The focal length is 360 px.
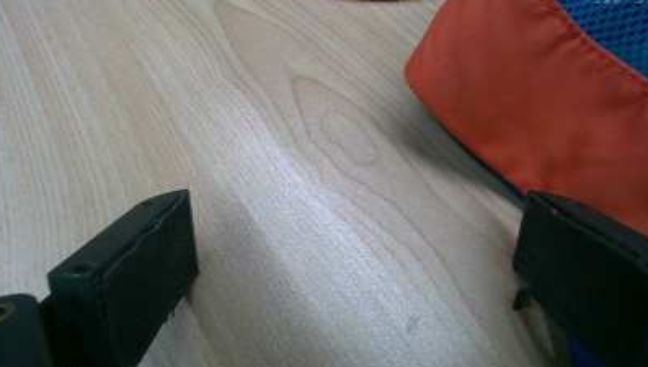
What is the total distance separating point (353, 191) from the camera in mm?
108

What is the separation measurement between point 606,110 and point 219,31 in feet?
0.429

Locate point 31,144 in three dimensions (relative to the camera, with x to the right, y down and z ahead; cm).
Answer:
(-9.7, -1.3, 11.6)

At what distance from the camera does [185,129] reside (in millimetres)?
119

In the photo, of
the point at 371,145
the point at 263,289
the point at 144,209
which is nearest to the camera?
the point at 144,209

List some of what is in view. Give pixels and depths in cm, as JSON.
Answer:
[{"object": "cap", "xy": [550, 116], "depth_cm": 9.3}]

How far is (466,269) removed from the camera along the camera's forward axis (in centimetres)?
9.7

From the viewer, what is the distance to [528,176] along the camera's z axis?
99 millimetres

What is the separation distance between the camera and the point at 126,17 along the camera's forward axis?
0.479 feet

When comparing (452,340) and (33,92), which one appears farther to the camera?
(33,92)

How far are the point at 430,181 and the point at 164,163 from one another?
84 mm

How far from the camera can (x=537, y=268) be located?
0.078m

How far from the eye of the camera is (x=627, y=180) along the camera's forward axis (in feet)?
0.266

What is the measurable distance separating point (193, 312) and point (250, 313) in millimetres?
15

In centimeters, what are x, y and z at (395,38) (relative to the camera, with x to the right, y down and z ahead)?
(2.8, -5.7, 13.9)

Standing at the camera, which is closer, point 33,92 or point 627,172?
point 627,172

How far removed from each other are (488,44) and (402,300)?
2.72 inches

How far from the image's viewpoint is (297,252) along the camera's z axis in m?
0.099
